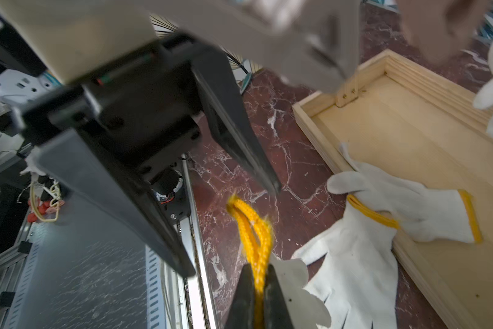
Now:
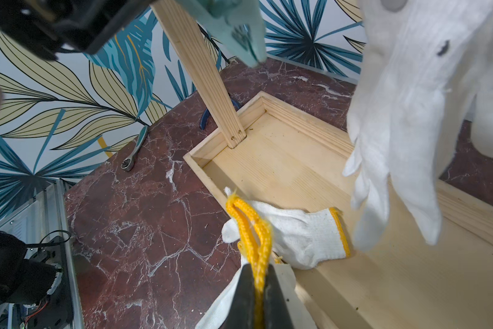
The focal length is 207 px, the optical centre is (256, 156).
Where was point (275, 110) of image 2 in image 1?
[402, 73]
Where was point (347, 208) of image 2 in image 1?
[479, 195]
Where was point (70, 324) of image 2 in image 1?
[188, 218]
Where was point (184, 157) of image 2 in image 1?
[294, 106]
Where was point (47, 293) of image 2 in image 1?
[173, 190]
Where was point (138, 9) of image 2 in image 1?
moved
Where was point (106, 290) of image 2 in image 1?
[215, 202]
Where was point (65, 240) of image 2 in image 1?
[183, 156]
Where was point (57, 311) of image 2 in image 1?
[180, 206]
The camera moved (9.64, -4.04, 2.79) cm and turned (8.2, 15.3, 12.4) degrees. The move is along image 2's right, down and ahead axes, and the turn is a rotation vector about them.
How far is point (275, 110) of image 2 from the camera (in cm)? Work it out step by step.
Match in image 1: (402, 73)
Lens distortion: small, but non-square pixels can throw off triangulation
Depth by eye: about 48.0 cm
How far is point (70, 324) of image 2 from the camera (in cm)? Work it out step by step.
Match in image 1: (188, 218)
Lens distortion: small, but non-square pixels can throw off triangulation
Depth by eye: about 36.0 cm
